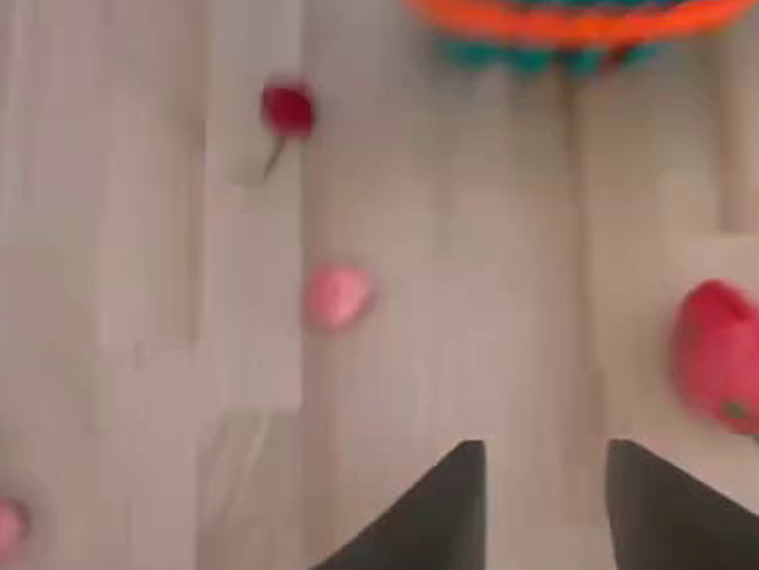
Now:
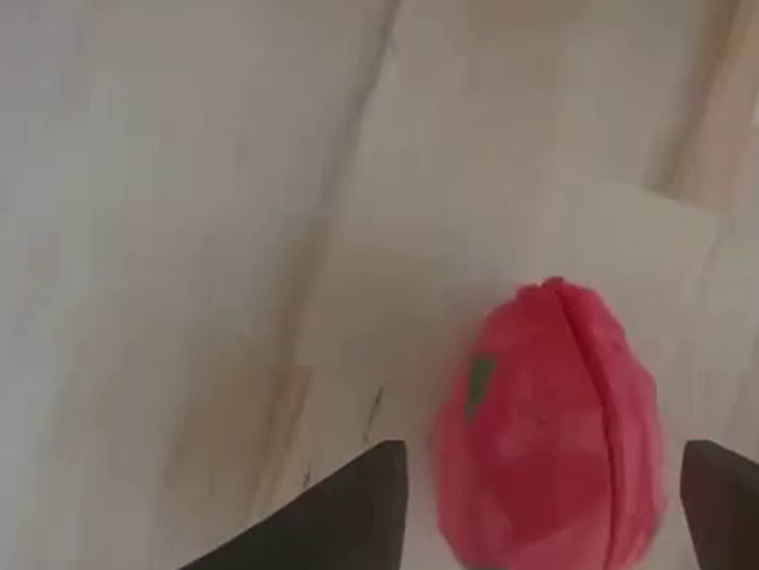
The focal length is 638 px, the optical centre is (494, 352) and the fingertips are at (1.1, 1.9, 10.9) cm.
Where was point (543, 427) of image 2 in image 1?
[723, 341]
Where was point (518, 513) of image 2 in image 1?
[725, 378]
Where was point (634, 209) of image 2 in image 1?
[718, 244]
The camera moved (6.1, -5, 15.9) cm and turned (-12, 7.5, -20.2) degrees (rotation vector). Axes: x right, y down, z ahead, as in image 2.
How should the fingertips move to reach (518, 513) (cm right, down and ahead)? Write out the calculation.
Match in image 1: (725, 378)
Lens distortion: small
Without the rotation = (725, 378) rotated by (12, -7.5, 20.2) degrees = (637, 309)
Disparity in y = 309 − 513 = -204 px
Pixels from centre = 309 − 352 = -43 px
Depth = (focal length × move down − pixels from centre × move ahead) / disparity = (638 × (-5) − (-43) × 15.9) / (-204) = (-3190 − (-683.7)) / (-204) = -2506.3 / (-204) = 12.3 cm
Right of the camera = (x − centre x) × depth / focal length = (518 − 494) × 12.3 / 638 = 0.5 cm
Down from the camera = (y − centre y) × depth / focal length = (513 − 352) × 12.3 / 638 = 3.1 cm
From the fingertips = (right, down, depth) − fingertips = (0.5, 3.1, 12.3) − (1.1, 1.9, 10.9) = (-0.6, 1.2, 1.4) cm
If I closed now, would that point be between the fingertips? maybe
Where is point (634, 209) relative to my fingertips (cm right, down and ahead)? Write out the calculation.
Match in image 1: (718, 244)
Lens distortion: small
Without the rotation = (718, 244) rotated by (12, -7.5, 20.2) degrees = (684, 182)
Disparity in x = 684 − 634 = 50 px
Pixels from centre = 684 − 494 = 190 px
Depth = (focal length × move right − pixels from centre × move ahead) / disparity = (638 × 6.1 − 190 × 15.9) / 50 = (3891.8 − 3021) / 50 = 870.8 / 50 = 17.4 cm
Right of the camera = (x − centre x) × depth / focal length = (634 − 494) × 17.4 / 638 = 3.8 cm
Down from the camera = (y − centre y) × depth / focal length = (209 − 352) × 17.4 / 638 = -3.9 cm
From the fingertips = (right, down, depth) − fingertips = (3.8, -3.9, 17.4) − (1.1, 1.9, 10.9) = (2.7, -5.8, 6.5) cm
If I closed now, would that point be between the fingertips? no
